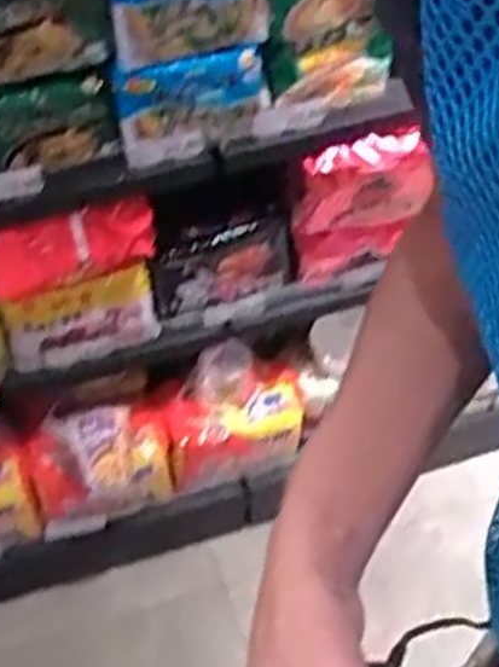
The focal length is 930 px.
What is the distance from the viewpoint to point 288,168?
1154 mm

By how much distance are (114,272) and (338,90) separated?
36.1 cm

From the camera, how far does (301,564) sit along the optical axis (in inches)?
17.20

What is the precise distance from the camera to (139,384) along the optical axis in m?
1.50

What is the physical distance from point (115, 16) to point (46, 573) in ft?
3.08

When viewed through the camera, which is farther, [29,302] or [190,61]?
[29,302]

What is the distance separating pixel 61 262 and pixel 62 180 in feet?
0.33

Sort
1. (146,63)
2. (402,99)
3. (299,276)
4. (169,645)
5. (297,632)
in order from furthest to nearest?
(169,645), (299,276), (402,99), (146,63), (297,632)

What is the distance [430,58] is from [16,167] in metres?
0.76

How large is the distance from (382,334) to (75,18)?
0.59 metres

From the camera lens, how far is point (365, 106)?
1130mm

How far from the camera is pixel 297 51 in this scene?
3.408ft

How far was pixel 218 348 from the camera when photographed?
139.6cm

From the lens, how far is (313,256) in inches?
50.33

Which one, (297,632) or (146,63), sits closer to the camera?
(297,632)

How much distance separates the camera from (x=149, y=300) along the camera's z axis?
1.24 meters

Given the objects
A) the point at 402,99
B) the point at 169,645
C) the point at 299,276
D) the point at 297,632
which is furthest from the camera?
the point at 169,645

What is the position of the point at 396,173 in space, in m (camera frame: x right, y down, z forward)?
(0.182, -0.200, 1.163)

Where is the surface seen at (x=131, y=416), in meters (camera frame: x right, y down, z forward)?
(-0.176, 0.122, 1.363)

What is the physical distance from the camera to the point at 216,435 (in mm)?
1398

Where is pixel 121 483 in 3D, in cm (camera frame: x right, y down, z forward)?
(-18.6, 21.7, 133.4)

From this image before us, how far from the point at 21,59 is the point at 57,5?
66 millimetres

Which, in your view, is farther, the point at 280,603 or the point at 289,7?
the point at 289,7
